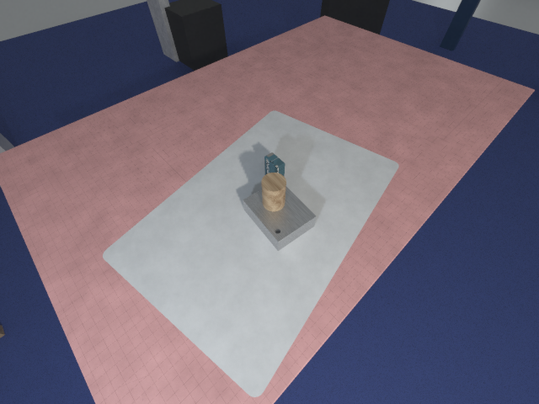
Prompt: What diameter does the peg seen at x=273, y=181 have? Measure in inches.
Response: 2 inches

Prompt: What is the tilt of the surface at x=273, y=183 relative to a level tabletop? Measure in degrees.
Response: 0 degrees

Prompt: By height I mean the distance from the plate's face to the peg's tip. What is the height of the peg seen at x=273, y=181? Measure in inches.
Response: 3 inches

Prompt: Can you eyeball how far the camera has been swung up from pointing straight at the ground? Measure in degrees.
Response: 36 degrees

